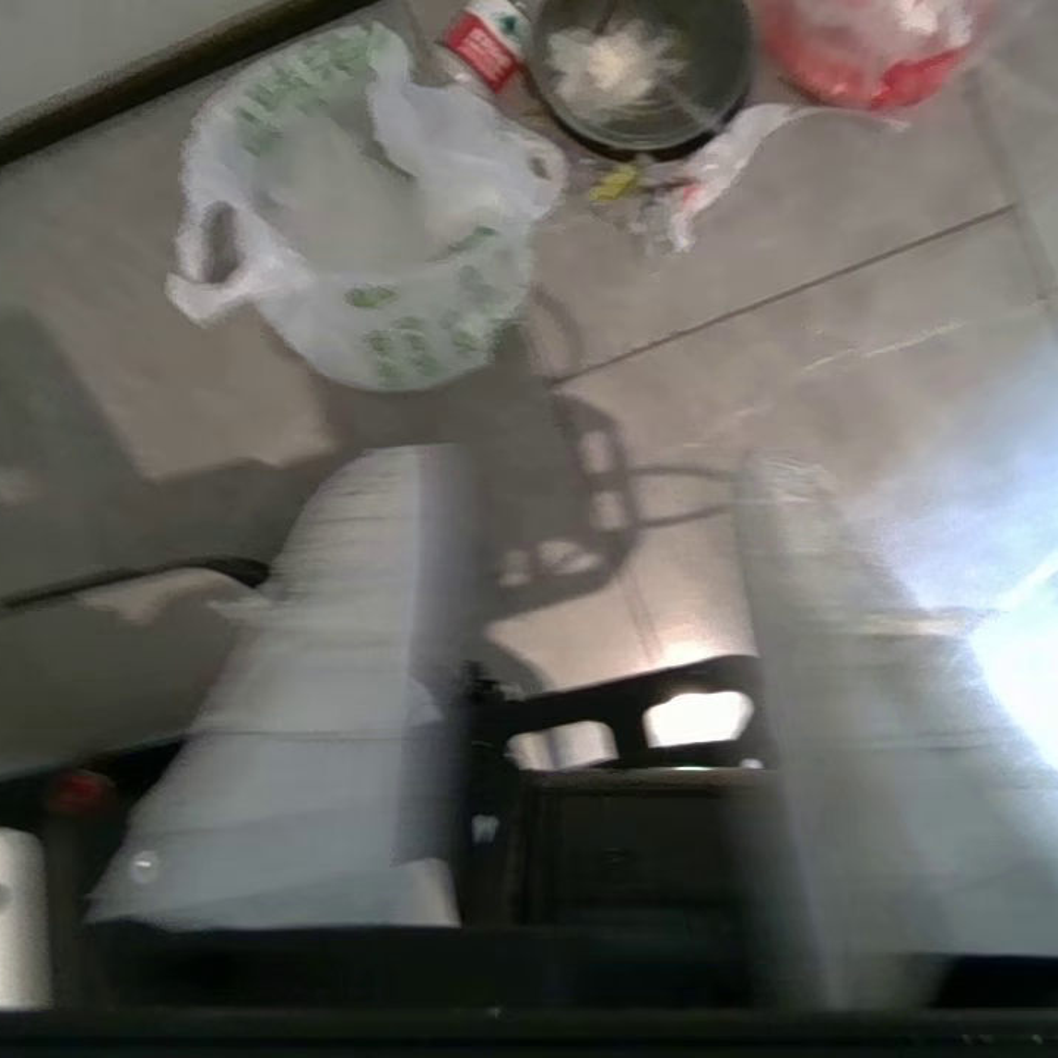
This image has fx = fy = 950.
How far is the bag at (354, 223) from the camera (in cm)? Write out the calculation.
Real size ≈ 20.4 cm
Endpoints: (299, 353), (414, 83)
Size in the image = √((414 - 299)² + (353 - 83)²) = 293 px
Depth = focal length × real size / size in the image = 950 × 20.4 / 293 = 66.1 cm
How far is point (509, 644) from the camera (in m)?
0.817
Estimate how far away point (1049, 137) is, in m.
0.766
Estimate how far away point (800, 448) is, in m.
0.799
